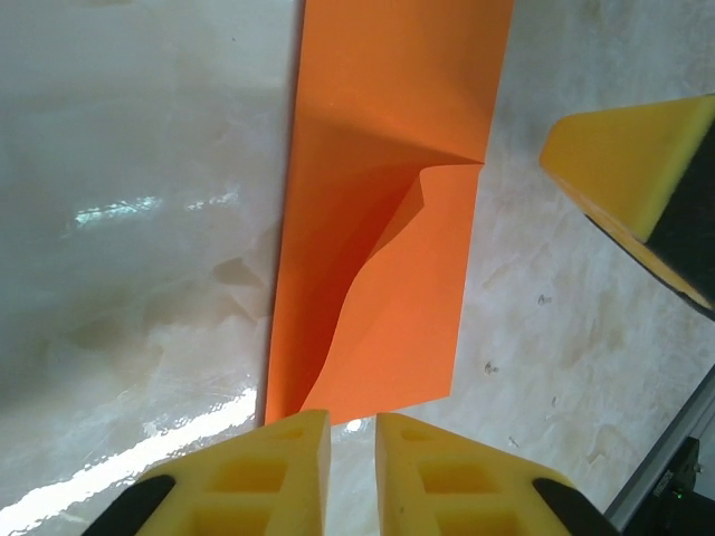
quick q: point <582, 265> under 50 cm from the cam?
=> yes
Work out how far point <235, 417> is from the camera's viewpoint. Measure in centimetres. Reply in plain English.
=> The depth at point <235, 417> is 13.0 cm.
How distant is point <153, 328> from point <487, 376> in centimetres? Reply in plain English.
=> A straight line from point <487, 376> to point <153, 328> would be 15.9 cm long.
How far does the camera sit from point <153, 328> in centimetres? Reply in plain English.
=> The photo places point <153, 328> at a depth of 11.1 cm.
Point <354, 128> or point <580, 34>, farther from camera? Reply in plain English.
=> Comparing point <580, 34> and point <354, 128>, the more distant object is point <580, 34>.
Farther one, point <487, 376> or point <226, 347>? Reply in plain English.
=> Between point <487, 376> and point <226, 347>, the more distant from the lens is point <487, 376>.
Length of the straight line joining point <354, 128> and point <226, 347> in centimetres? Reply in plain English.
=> The straight-line distance between point <354, 128> and point <226, 347> is 7.9 cm.
